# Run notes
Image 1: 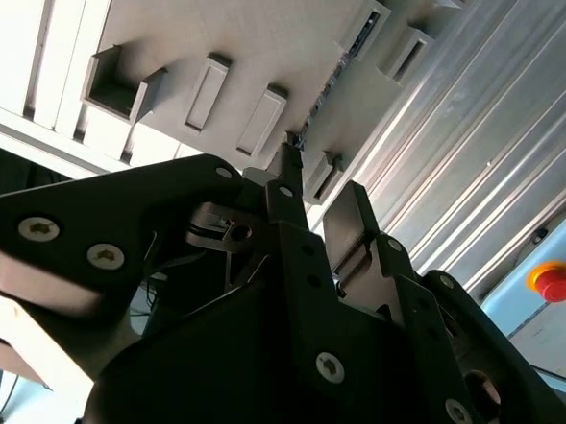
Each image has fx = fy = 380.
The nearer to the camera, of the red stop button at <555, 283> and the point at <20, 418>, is the red stop button at <555, 283>.
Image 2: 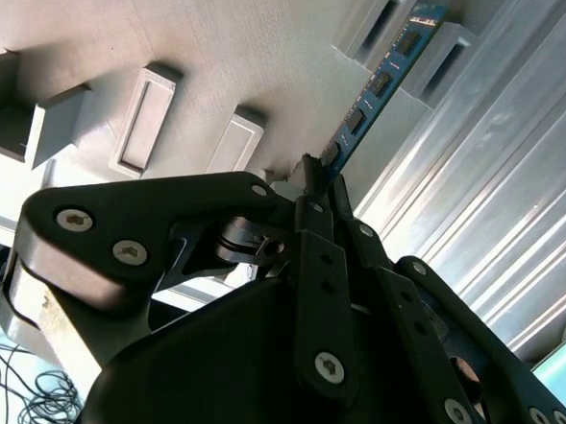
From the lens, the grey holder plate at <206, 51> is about 18.6 cm away.
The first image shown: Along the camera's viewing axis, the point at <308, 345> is 7.0 cm out.
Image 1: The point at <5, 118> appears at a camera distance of 31.0 cm.
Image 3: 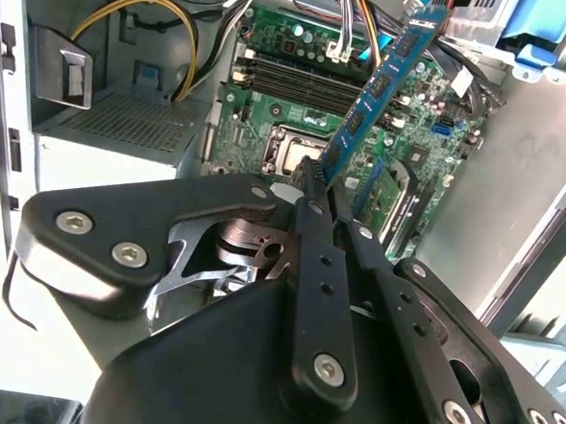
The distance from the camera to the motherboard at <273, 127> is 35.9 cm.
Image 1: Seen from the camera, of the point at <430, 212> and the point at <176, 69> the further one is the point at <430, 212>.
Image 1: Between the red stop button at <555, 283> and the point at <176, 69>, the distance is 35.9 cm.
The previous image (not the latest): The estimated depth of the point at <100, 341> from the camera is 7.0 cm.
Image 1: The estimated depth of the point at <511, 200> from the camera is 33.9 cm.
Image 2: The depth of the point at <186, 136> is 20.8 cm.
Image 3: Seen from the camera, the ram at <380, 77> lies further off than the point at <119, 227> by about 7.9 cm.
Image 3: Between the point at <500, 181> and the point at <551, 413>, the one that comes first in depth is the point at <551, 413>.
